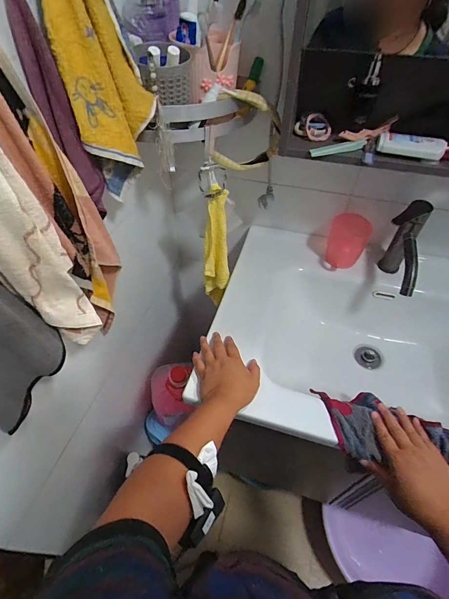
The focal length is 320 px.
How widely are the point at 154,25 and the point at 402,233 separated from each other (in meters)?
0.606

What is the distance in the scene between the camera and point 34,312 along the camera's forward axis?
1.349ft

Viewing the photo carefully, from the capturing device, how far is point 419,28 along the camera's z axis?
0.889m

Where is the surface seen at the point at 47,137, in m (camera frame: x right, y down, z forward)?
(-0.218, -0.200, 0.396)

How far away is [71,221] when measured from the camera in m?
0.461

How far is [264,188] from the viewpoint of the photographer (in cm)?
75.8

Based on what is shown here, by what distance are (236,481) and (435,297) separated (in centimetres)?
90.0

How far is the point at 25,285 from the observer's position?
37.8cm

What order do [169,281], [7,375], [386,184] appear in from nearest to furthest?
[7,375] → [386,184] → [169,281]

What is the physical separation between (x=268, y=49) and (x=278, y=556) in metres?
1.444

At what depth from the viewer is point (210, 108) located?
55.4 centimetres

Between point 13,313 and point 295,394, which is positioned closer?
point 13,313

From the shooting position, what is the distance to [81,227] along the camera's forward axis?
1.540 ft

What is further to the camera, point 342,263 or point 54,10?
point 342,263

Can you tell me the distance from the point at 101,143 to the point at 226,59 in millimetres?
280

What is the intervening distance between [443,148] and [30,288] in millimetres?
622

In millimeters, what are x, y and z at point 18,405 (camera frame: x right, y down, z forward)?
(-289, 149, 450)

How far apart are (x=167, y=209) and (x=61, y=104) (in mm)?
481

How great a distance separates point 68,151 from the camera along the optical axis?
45.5cm

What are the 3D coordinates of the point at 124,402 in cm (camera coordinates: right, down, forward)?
(-29.7, 30.6, 95.2)

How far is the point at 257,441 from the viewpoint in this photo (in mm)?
998

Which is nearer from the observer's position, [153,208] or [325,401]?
[325,401]

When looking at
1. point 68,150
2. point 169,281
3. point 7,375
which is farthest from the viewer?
point 169,281
